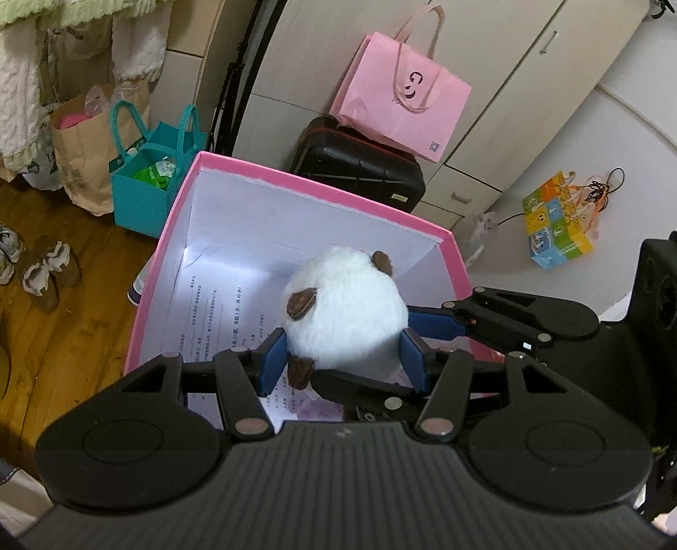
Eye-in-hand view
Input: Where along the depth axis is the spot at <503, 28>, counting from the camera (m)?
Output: ~0.628 m
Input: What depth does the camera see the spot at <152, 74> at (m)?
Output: ~0.710 m
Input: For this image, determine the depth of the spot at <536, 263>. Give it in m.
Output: ~0.950 m
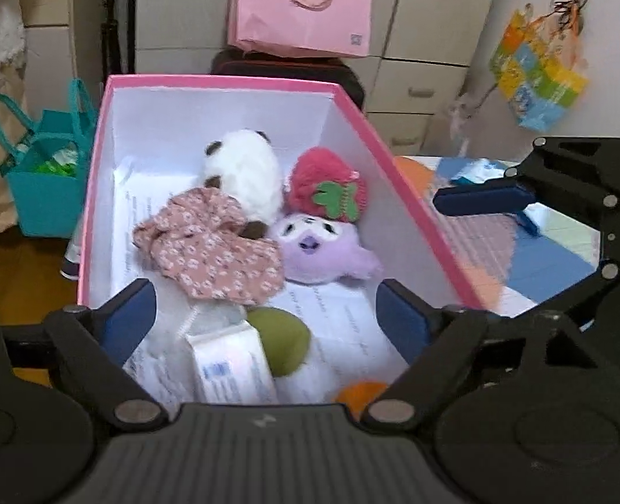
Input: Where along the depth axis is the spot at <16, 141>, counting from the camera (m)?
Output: ~0.830 m
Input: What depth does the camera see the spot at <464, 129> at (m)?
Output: ~1.296 m
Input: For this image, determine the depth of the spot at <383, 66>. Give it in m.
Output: ~1.160 m
